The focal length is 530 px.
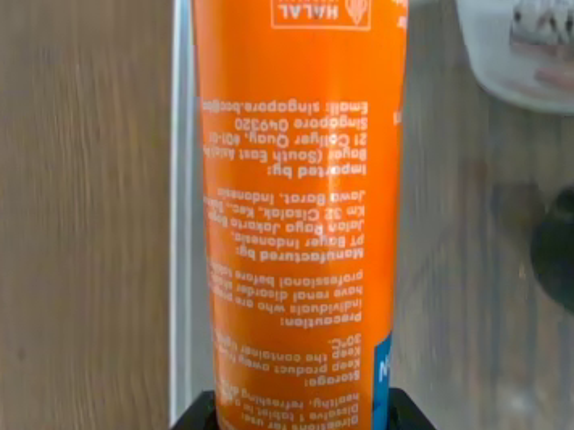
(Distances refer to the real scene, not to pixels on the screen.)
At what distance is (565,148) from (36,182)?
23.9 centimetres

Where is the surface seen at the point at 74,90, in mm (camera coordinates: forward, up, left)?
(256, 59, 101)

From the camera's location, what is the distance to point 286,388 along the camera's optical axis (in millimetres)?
70

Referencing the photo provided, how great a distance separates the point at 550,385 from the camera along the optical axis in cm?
16.8

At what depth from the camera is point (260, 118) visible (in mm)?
64

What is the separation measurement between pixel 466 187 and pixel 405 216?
0.024 metres

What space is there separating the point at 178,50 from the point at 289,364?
19.1 cm

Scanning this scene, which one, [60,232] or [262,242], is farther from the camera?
[60,232]

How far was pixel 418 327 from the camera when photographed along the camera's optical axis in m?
0.187

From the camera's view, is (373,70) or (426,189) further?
(426,189)

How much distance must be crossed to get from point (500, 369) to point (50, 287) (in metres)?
0.213

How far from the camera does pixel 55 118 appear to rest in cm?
26.2

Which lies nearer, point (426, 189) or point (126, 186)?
point (426, 189)

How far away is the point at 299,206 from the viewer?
0.215ft

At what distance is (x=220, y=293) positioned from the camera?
0.075 m

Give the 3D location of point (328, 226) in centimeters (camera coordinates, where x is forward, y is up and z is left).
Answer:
(6.6, -0.1, -0.5)

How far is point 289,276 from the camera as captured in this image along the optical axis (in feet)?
0.221

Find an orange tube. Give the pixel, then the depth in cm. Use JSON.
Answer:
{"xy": [303, 184], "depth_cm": 6.5}
